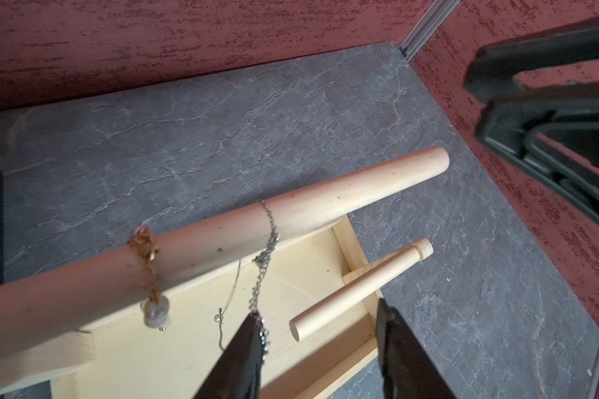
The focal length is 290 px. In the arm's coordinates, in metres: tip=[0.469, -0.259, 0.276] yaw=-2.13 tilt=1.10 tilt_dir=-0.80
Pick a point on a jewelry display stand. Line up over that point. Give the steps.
Jewelry display stand: at (54, 326)
Where the gripper would land: (214, 349)
Error right in the image ≈ -0.073 m
Error up in the image ≈ -0.002 m
Image right, in the arm's axes = (cos(yaw), sin(yaw)) = (cos(-2.13), sin(-2.13)) = (-0.531, -0.848)
Image up, in the arm's axes = (-sin(yaw), cos(yaw)) = (0.848, -0.531)
Move = error right * image right + error up * image up = -0.073 * (-0.531, -0.848) + (-0.002) * (0.848, -0.531) = (0.037, 0.063) m
Goal = tip + move = (0.469, -0.259) + (0.037, 0.063) = (0.506, -0.196) m
Distance to move = sqrt(0.037^2 + 0.063^2) = 0.073 m
Lined up to begin with (within 0.02 m)? 0.073 >= 0.02, so no
